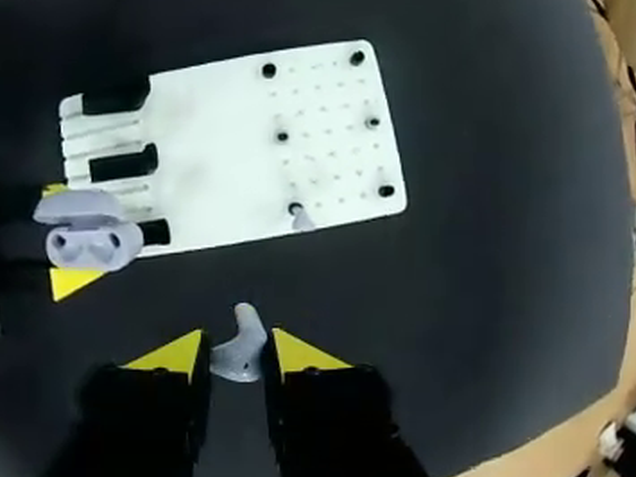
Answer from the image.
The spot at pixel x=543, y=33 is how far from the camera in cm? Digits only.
34.3
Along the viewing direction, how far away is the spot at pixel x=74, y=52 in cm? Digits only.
27.6
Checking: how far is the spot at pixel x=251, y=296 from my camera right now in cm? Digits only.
32.1
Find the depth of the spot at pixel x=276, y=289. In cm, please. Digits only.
32.4
